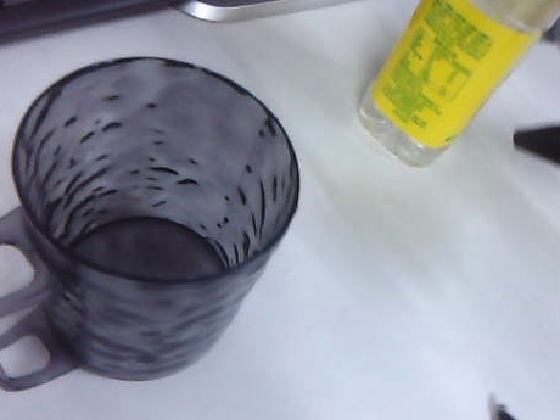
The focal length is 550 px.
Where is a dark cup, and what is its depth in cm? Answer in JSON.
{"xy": [157, 174], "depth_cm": 22.7}
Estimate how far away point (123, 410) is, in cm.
20.8
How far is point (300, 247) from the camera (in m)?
0.270
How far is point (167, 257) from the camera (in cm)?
24.2
